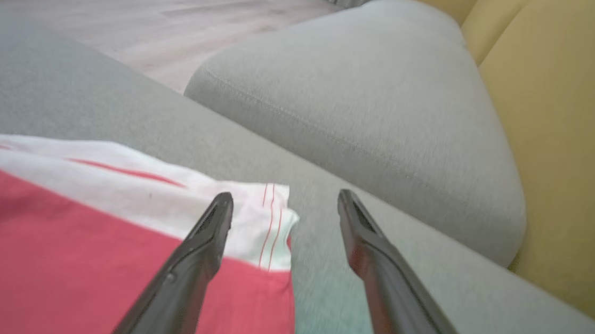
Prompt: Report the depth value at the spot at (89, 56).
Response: About 268 millimetres

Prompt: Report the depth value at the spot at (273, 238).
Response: About 160 millimetres

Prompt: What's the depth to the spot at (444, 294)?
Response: About 172 millimetres

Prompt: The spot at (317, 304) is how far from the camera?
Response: About 136 millimetres

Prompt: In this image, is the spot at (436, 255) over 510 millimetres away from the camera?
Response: Nope

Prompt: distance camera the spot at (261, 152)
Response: About 230 millimetres

